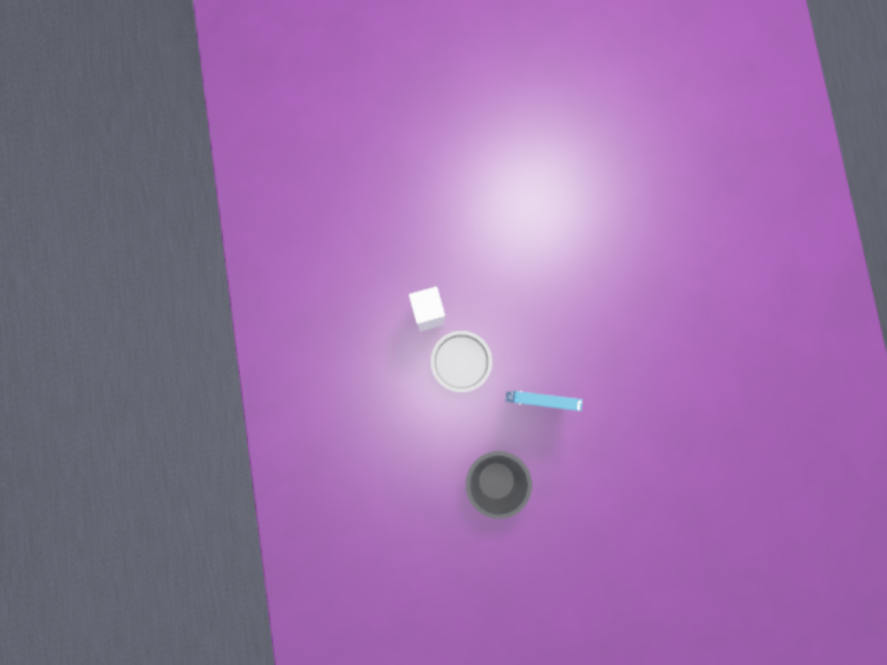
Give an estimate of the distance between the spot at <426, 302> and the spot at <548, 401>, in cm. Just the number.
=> 14.9
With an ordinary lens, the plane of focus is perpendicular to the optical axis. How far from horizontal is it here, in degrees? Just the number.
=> 6
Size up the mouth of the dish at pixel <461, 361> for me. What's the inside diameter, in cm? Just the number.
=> 5.8
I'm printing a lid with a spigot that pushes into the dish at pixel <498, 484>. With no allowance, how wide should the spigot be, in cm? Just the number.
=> 5.9
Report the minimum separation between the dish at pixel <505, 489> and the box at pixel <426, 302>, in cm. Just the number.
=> 14.2
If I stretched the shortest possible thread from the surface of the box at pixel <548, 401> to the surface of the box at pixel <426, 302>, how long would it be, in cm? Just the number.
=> 9.9
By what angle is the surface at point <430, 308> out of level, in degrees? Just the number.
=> 0
